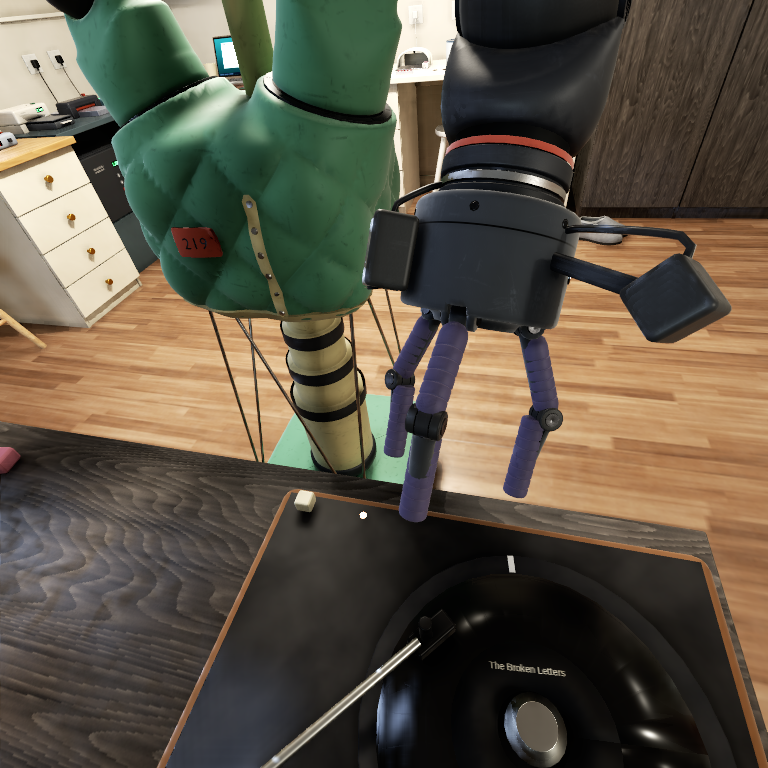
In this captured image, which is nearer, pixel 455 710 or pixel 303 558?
pixel 455 710

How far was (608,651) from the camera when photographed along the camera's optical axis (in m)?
0.262

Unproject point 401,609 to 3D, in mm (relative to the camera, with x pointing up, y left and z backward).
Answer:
(-153, -12, -293)

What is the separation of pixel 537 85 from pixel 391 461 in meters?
0.998

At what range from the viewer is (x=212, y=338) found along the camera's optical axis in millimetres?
1973

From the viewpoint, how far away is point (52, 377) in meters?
1.869

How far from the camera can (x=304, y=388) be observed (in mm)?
913

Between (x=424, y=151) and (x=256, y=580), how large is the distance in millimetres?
3231

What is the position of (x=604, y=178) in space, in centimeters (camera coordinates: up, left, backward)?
(112.0, -120.2, -234.6)

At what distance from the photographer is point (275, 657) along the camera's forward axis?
0.947ft

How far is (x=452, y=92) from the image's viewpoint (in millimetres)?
197

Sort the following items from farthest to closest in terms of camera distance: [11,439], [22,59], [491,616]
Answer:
[22,59] → [11,439] → [491,616]

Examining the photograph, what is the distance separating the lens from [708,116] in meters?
2.066

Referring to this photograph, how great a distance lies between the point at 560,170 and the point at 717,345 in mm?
1846

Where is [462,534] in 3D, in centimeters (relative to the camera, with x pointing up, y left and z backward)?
(-11.9, -6.2, -34.0)

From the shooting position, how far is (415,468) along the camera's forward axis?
0.644ft

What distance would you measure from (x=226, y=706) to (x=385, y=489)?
224 millimetres

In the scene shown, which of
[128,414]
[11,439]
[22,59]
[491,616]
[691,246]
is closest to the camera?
[691,246]

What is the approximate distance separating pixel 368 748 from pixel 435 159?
10.898 ft

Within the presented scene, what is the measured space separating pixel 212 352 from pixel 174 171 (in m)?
1.450

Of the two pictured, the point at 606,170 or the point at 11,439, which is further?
the point at 606,170

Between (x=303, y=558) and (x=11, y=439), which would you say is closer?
(x=303, y=558)

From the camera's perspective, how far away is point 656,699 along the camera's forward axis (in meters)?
0.243
